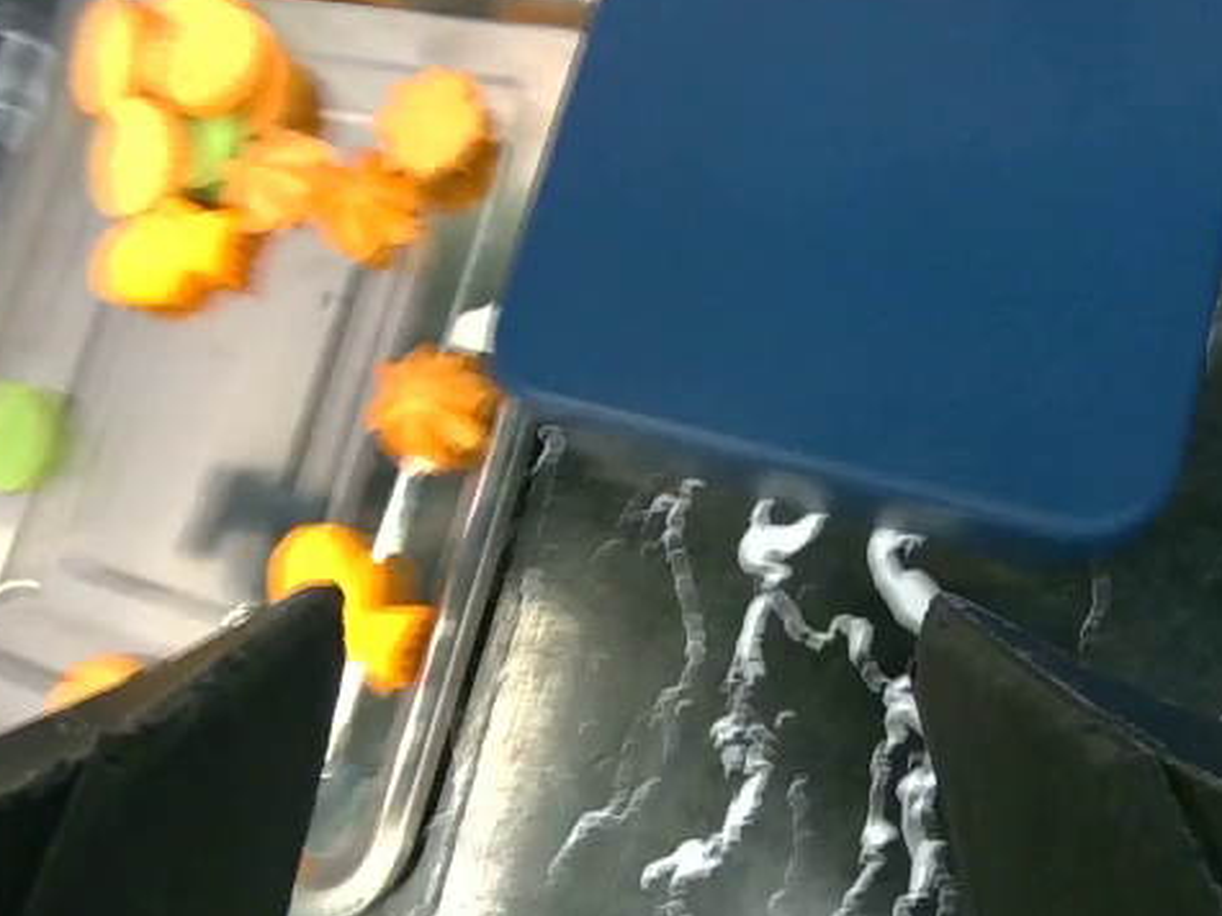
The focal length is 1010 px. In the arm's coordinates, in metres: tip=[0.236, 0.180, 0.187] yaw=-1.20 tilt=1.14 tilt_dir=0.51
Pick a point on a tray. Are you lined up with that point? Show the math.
Tray: pixel (222, 438)
Spot straight below the gripper: (792, 679)
Offset right in the picture ≈ -0.204 m
Offset up in the picture ≈ 0.092 m
Picture right, in the arm's axes = (cos(yaw), sin(yaw)) = (cos(-1.20), sin(-1.20)) = (0.362, -0.932)
Picture up, in the arm's axes = (-sin(yaw), cos(yaw)) = (0.932, 0.362)
Move = offset right · picture right + offset up · picture up = -0.204 · (0.362, -0.932) + 0.092 · (0.932, 0.362) = (0.012, 0.223) m
Goal = tip + move = (0.236, 0.180) + (0.012, 0.223) = (0.248, 0.403) m
Length of the move = √(0.012² + 0.223²) = 0.223 m
Lined up (within 0.02 m)? 0.223 ≥ 0.02, so no
